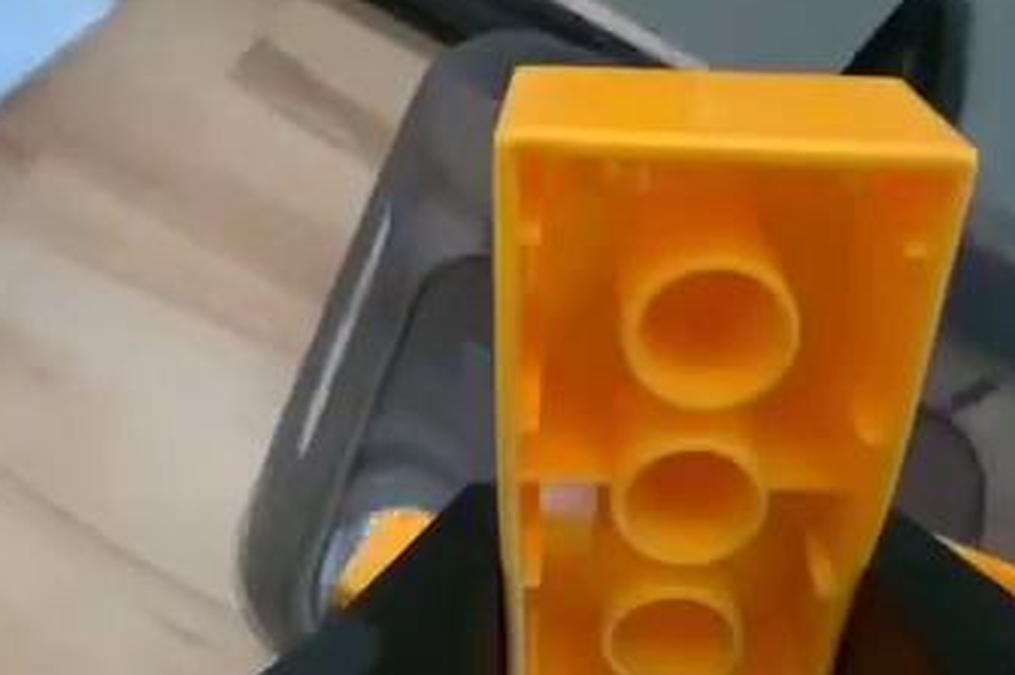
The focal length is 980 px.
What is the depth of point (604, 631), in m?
0.087
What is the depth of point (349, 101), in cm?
29.0
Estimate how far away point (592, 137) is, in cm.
7.0
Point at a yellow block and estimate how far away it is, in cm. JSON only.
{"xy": [728, 204], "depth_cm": 7.3}
